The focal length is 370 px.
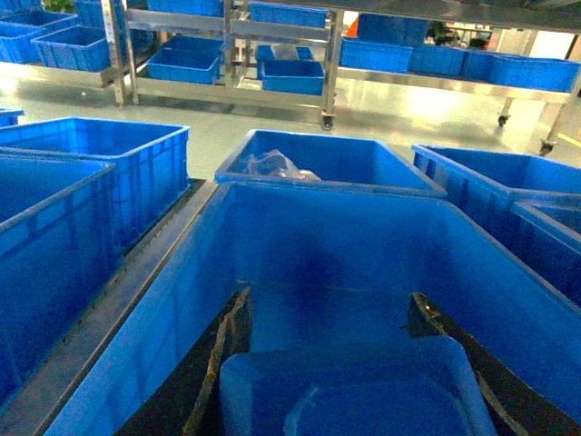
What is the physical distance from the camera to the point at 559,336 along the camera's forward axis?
0.939 ft

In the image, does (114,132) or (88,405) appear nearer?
(88,405)

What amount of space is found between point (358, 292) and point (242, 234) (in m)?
0.19

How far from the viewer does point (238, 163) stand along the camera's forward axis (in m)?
0.65

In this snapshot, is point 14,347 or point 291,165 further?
point 291,165

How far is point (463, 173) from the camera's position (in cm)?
68.1

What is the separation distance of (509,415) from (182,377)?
57 mm

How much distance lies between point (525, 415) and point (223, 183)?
466 mm

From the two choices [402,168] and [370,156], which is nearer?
[402,168]

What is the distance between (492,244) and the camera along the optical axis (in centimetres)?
38.5

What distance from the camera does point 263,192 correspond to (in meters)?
0.51

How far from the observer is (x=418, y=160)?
94.4 cm

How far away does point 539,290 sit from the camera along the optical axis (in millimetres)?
310

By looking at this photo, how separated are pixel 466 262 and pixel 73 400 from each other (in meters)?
0.40

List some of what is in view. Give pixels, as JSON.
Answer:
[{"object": "big empty blue bin", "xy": [300, 240]}]

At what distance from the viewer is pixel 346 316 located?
502mm

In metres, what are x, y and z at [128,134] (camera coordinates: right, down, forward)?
(-0.448, -0.245, 0.954)

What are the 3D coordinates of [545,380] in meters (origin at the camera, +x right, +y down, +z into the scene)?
(0.203, 0.126, 0.299)
